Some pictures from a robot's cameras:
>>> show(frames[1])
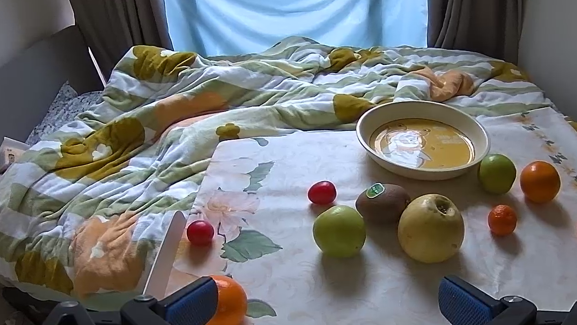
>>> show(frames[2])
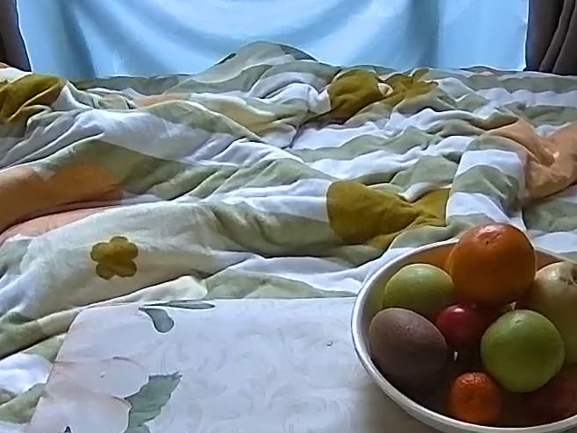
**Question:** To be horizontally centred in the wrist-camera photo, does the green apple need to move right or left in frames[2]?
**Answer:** left

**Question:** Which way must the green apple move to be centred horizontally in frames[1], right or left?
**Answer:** left

